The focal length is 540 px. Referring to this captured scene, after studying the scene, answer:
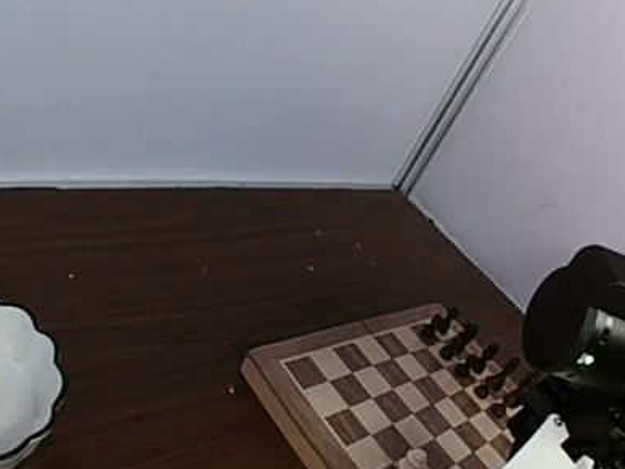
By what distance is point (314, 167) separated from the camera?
0.83 metres

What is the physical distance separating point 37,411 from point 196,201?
1.186ft

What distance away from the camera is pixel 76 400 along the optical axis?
1.201 ft

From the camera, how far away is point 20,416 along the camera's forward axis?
325mm

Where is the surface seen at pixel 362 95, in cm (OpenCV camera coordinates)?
(7.2, -20.8, 78.9)

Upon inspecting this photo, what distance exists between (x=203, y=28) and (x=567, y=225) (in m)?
0.60

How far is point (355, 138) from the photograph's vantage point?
845mm

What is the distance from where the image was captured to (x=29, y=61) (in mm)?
474

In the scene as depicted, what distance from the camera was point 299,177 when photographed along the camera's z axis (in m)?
0.82

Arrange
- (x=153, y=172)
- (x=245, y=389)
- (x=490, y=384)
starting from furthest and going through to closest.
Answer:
(x=153, y=172), (x=490, y=384), (x=245, y=389)

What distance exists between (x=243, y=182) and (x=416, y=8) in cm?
35.5

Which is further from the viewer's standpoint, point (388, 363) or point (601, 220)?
point (601, 220)

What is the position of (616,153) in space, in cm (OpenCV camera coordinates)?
(45.3, -12.5, 71.7)

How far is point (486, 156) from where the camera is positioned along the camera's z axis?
0.89 meters

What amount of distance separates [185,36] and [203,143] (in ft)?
0.50

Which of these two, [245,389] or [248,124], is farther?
[248,124]

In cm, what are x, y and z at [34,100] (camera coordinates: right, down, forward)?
(-29.1, -13.8, 50.4)

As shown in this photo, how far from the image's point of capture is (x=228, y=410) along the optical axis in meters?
0.42

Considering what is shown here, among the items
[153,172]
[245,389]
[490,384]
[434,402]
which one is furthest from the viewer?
[153,172]

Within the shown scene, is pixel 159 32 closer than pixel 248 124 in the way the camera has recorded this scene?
Yes

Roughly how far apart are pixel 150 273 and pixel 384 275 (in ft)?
1.03

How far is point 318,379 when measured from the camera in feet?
1.50

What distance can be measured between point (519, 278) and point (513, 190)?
0.484 ft
